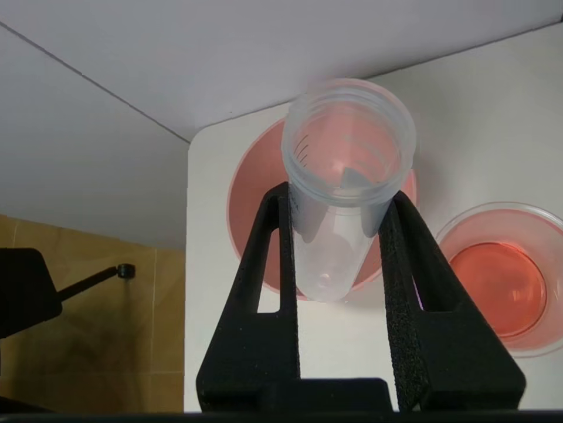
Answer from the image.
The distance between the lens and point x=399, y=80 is 0.36 m.
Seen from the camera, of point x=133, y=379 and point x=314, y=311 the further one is point x=133, y=379.
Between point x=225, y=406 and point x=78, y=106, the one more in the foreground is point x=225, y=406.
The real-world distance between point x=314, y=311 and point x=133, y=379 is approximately 1.27 m.
